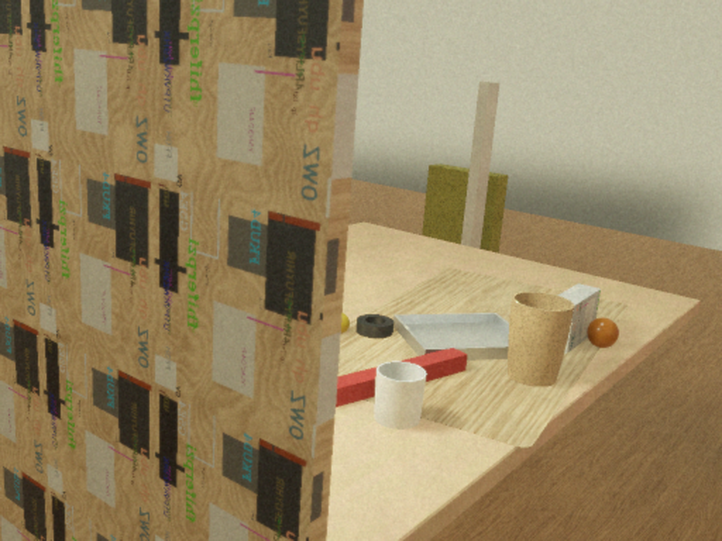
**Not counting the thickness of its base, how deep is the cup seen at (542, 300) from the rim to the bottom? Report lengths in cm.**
10.7 cm

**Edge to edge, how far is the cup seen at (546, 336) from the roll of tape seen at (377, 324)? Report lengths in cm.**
18.8 cm

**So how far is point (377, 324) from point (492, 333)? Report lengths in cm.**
18.6 cm

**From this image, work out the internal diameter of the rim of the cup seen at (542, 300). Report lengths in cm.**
7.5 cm

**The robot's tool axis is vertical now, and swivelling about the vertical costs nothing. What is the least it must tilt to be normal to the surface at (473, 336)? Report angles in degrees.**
0°

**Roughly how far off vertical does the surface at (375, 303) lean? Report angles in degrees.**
89°

